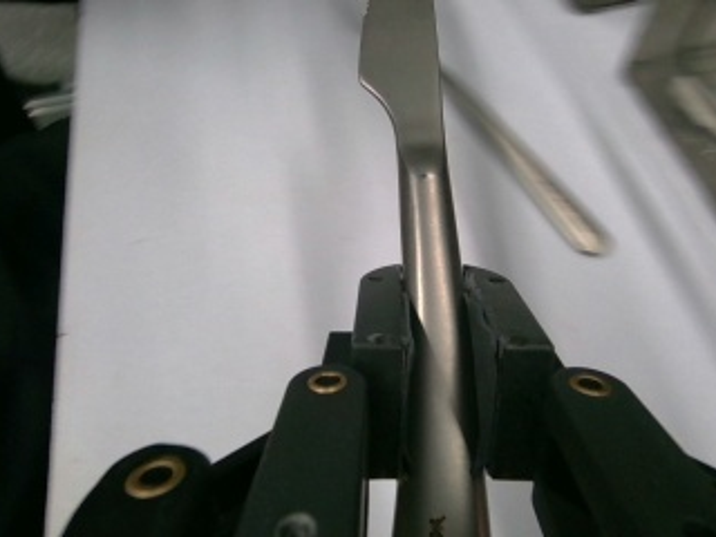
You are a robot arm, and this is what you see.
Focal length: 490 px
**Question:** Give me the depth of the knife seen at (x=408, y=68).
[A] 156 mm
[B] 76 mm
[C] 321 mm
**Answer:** [A]

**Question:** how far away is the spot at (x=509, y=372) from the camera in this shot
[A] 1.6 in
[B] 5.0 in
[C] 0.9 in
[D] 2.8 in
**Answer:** [D]

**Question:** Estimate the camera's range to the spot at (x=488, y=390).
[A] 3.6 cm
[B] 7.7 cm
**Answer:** [B]

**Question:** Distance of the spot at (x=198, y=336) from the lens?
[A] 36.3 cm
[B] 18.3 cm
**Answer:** [B]

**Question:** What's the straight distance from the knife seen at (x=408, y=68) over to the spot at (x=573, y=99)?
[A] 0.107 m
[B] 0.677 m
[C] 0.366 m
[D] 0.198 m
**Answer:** [A]

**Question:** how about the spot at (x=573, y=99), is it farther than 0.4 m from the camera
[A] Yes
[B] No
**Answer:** [B]

